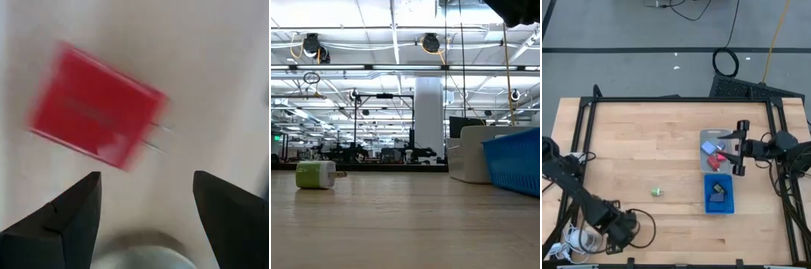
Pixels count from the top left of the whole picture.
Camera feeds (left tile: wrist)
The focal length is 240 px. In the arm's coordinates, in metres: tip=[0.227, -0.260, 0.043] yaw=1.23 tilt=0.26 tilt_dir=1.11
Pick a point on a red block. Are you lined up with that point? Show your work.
Red block: pixel (96, 104)
Going straight down, the gripper lands at: (120, 138)
Error right in the image ≈ -0.017 m
Error up in the image ≈ 0.030 m
Image right, in the arm's axes = (cos(yaw), sin(yaw)) = (cos(1.23), sin(1.23)) = (0.334, 0.942)
Image up, in the arm's axes = (-sin(yaw), cos(yaw)) = (-0.942, 0.334)
Move = error right · image right + error up · image up = -0.017 · (0.334, 0.942) + 0.030 · (-0.942, 0.334) = (-0.034, -0.006) m
Goal = tip + move = (0.227, -0.260) + (-0.034, -0.006) = (0.193, -0.266) m
Distance to move = √((-0.034)² + (-0.006)²) = 0.035 m
Lined up (within 0.02 m)? 0.035 ≥ 0.02, so no
